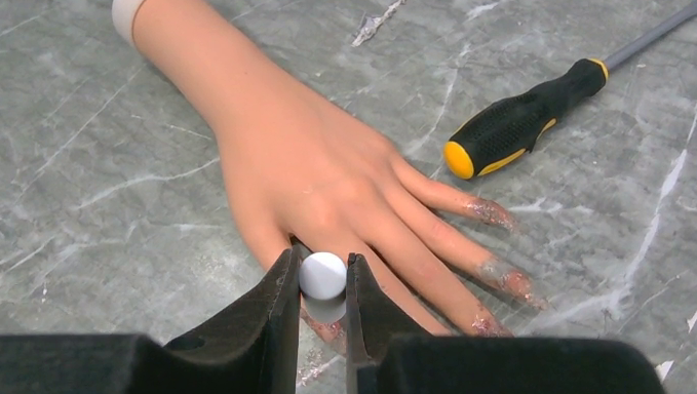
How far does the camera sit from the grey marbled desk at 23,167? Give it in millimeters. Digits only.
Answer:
246
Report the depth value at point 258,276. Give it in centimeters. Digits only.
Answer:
22.2
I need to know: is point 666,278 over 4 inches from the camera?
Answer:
Yes.
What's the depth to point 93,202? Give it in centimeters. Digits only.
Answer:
23.8
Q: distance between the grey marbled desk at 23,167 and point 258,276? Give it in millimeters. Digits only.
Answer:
151
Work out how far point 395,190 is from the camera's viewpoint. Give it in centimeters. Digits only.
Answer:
21.1
